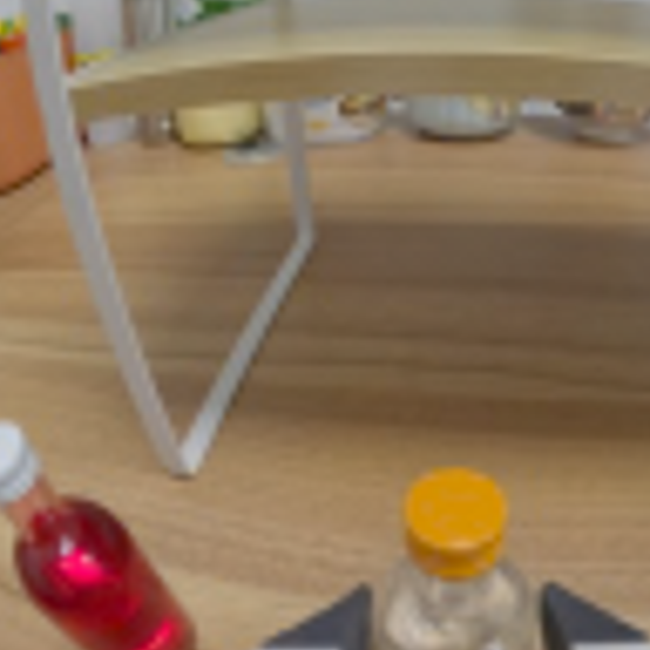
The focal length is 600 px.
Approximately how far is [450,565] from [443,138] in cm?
50.2

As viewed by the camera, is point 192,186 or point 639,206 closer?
point 639,206

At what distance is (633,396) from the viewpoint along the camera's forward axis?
238mm

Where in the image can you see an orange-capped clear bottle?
[457, 605]

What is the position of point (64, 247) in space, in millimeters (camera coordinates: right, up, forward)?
(-211, 59, 439)

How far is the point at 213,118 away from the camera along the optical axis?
55.7cm

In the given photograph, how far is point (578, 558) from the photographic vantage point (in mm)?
180

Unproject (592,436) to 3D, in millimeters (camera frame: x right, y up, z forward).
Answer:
(109, -48, 224)

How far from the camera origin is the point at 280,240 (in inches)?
15.74

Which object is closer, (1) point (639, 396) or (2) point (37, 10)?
(2) point (37, 10)

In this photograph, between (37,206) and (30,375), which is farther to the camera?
(37,206)

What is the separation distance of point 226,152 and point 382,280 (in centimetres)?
29.9

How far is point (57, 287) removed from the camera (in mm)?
386

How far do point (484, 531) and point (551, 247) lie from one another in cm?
29.6

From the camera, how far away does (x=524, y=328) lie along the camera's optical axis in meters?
0.290

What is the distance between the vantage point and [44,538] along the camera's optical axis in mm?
129

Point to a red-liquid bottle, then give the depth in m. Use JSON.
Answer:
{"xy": [91, 572], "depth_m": 0.132}

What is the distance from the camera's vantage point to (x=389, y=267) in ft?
1.158

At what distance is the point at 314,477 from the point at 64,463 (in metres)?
0.119
